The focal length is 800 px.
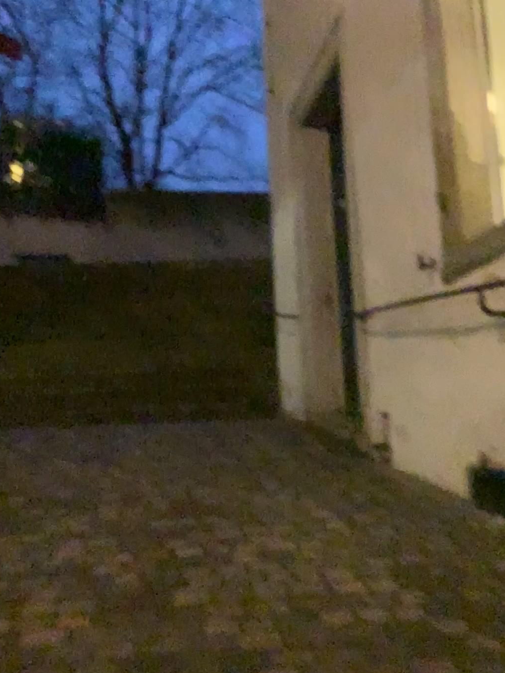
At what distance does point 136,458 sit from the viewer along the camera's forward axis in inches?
178

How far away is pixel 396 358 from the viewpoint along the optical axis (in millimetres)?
4063

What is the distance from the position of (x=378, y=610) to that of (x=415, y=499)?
1407mm

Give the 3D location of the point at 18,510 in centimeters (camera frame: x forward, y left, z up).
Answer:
(327, 95, -71)

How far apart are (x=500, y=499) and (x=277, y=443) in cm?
212

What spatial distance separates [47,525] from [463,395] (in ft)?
5.53

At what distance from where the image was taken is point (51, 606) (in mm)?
2080

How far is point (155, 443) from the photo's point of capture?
497cm

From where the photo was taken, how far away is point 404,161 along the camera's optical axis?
151 inches

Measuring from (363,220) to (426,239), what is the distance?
2.55 feet

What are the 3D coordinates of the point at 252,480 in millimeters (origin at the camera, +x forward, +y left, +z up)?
(3752, 2, -677)

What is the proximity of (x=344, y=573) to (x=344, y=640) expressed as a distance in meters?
0.49

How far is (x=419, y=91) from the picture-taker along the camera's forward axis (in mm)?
3652

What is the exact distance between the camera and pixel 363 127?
437 cm

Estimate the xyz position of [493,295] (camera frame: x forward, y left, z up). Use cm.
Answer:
(295, -89, 15)

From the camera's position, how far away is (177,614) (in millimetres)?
1987

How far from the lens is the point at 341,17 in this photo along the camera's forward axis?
190 inches
